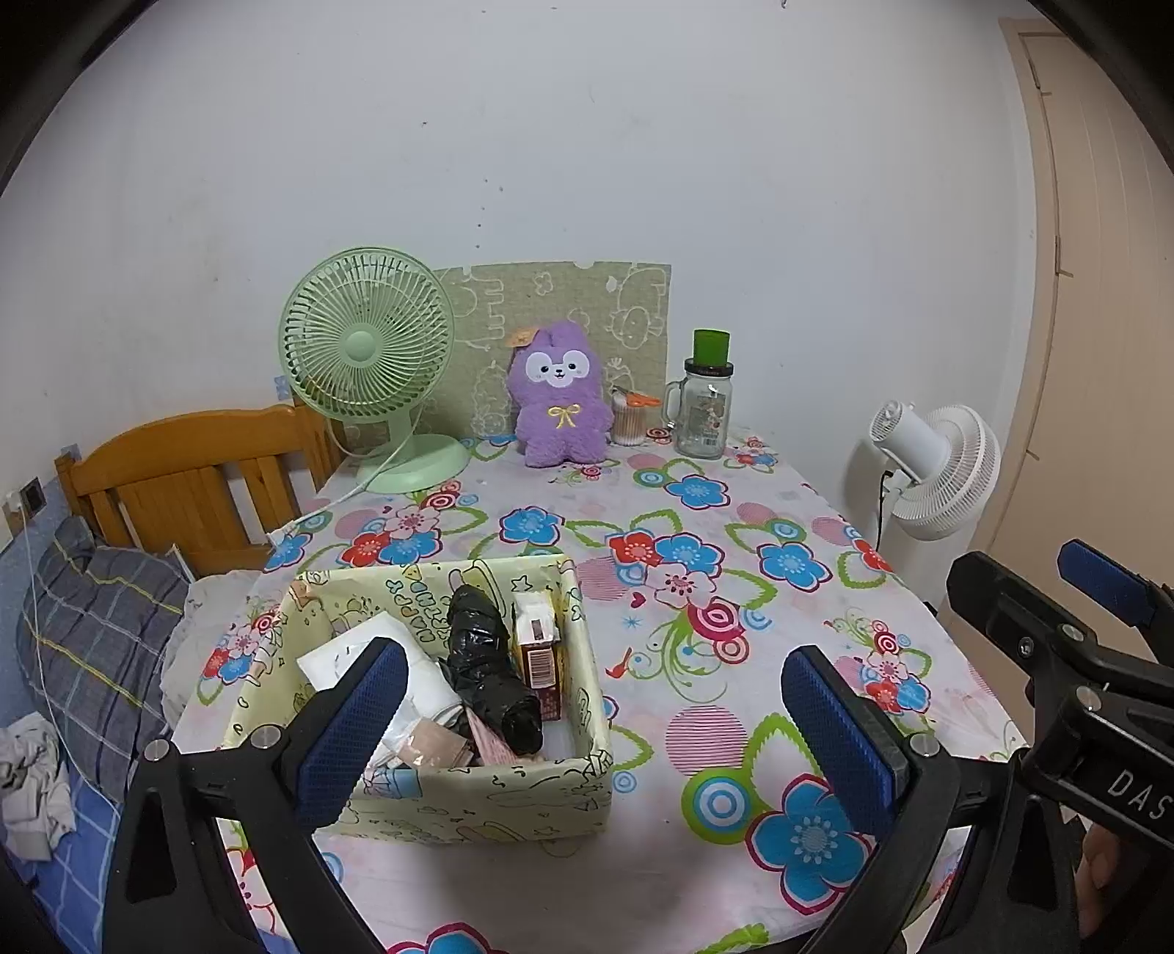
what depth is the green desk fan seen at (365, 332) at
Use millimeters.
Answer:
The distance between the lens and the green desk fan seen at (365, 332) is 423 mm.
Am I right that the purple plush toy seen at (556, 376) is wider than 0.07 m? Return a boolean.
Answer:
true
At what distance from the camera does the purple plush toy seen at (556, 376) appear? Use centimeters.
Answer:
Seen from the camera, the purple plush toy seen at (556, 376) lies at a depth of 61.5 cm.
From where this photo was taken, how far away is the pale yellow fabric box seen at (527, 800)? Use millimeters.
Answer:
The camera sees the pale yellow fabric box seen at (527, 800) at a depth of 172 mm.
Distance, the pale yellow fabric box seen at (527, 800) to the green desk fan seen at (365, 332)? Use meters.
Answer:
Straight-line distance, the pale yellow fabric box seen at (527, 800) to the green desk fan seen at (365, 332): 0.467 m.
